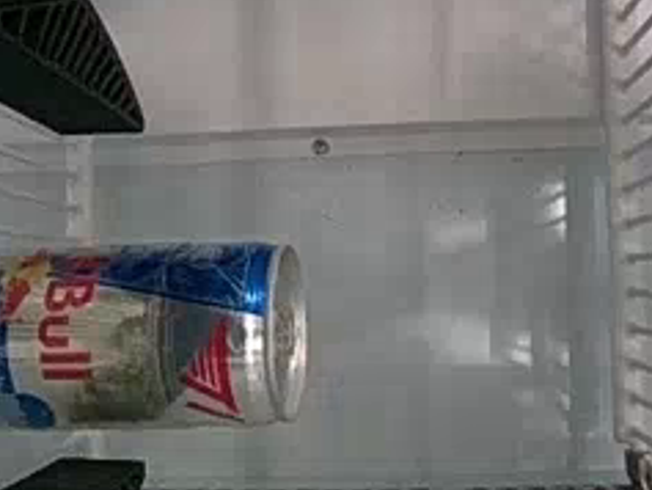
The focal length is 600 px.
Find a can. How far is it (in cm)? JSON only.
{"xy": [92, 337], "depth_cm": 15.1}
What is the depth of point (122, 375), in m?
0.151
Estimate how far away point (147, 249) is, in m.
0.166
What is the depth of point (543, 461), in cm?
30.4
